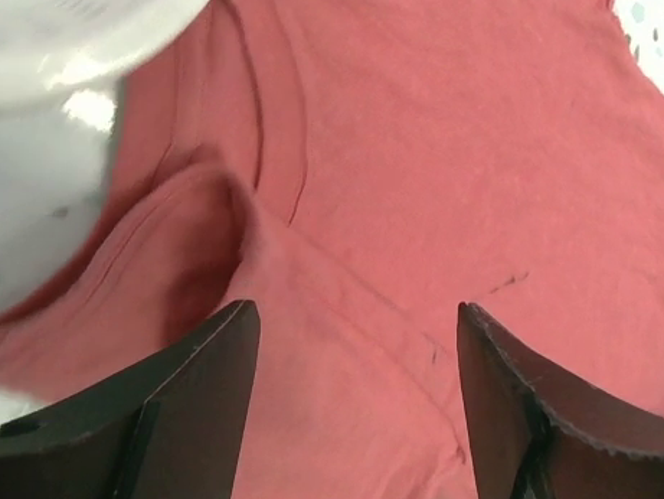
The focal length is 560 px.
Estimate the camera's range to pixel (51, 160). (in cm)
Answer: Around 20.6 cm
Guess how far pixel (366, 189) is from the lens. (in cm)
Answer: Around 28.0 cm
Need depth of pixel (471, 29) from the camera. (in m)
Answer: Around 0.293 m
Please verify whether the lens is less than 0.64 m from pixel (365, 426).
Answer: Yep
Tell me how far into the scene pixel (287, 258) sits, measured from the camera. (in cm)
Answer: Around 26.5 cm
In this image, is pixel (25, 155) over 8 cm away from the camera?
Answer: Yep
